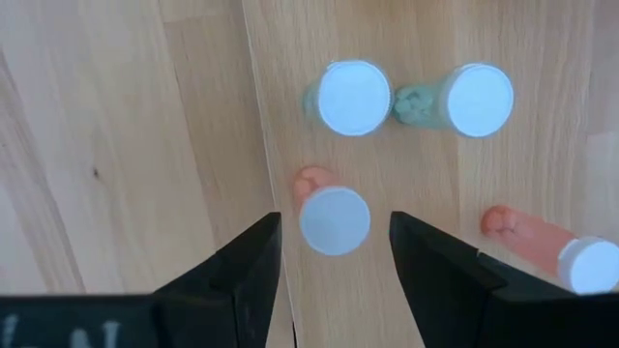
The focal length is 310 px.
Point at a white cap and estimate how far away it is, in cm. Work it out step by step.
Pixel: (334, 220)
Opposite edges: (300, 221), (369, 221)
Size in the image = 369 − 300 = 69 px
Real size ≈ 2.6 cm
Depth = focal length × real size ÷ size in the image = 310 × 2.6 ÷ 69 = 11.7 cm
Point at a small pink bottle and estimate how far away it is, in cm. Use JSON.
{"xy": [573, 257], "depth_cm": 13.5}
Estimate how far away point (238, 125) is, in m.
0.209
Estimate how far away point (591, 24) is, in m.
0.177
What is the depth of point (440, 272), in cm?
7.3
